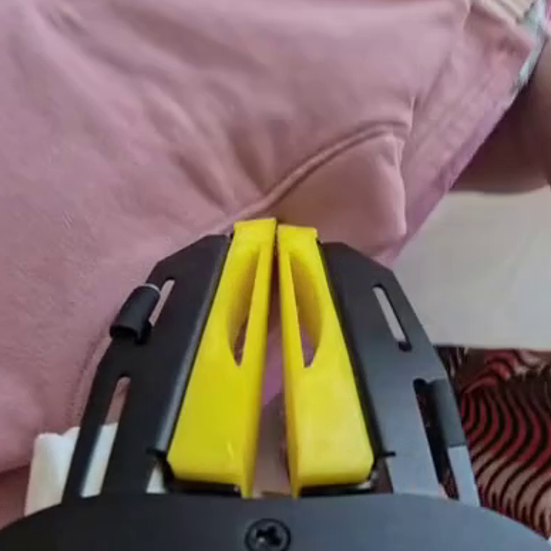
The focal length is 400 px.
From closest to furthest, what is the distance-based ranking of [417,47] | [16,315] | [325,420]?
[325,420], [16,315], [417,47]

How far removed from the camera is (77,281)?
0.668 feet

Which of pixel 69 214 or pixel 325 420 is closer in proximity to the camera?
pixel 325 420

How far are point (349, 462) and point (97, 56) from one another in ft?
0.86

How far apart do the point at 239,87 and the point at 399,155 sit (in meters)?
0.11

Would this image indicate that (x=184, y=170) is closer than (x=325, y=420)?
No

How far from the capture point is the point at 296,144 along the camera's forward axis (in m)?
0.24

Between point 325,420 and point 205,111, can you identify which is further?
point 205,111

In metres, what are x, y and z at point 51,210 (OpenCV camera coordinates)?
(-0.125, -0.034, 0.202)

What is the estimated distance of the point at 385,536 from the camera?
0.167ft

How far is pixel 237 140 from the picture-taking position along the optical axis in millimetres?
232

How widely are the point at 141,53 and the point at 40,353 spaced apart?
0.630 feet

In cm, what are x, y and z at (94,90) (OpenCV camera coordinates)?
(-11.2, -11.1, 21.5)

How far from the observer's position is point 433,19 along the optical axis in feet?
0.91

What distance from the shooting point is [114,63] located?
8.71 inches

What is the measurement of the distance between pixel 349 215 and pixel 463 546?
20.5 centimetres

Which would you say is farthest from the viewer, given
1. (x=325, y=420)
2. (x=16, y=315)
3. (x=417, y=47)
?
(x=417, y=47)

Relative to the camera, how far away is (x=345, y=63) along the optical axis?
24.4 centimetres

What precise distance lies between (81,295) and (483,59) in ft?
1.20

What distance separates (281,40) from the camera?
0.24 m

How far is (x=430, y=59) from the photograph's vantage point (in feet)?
0.88

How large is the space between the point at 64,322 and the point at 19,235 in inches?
2.18

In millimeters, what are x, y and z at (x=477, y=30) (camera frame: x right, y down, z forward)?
(187, -219, 295)
